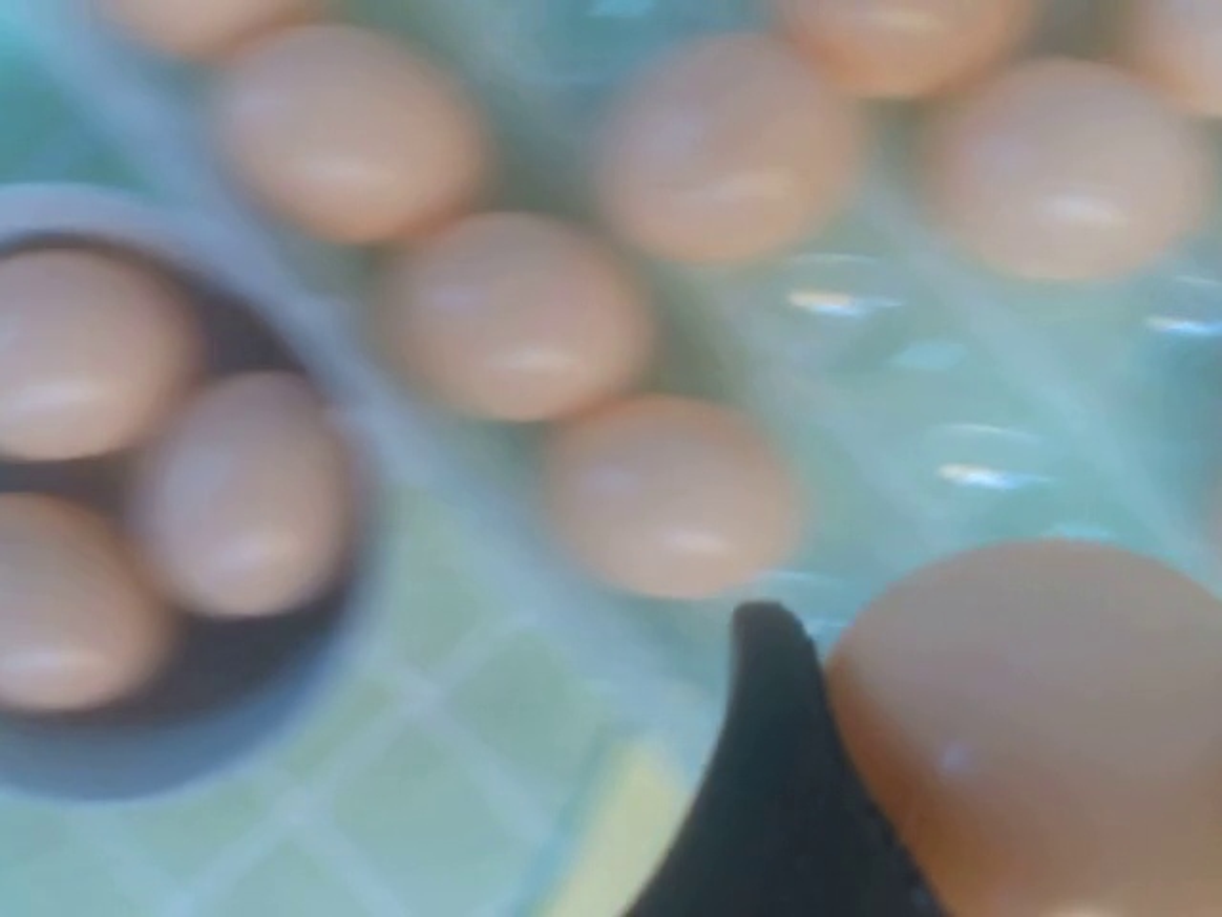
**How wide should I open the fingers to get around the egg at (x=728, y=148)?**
0.047 m

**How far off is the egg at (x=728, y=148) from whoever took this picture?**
0.223 m

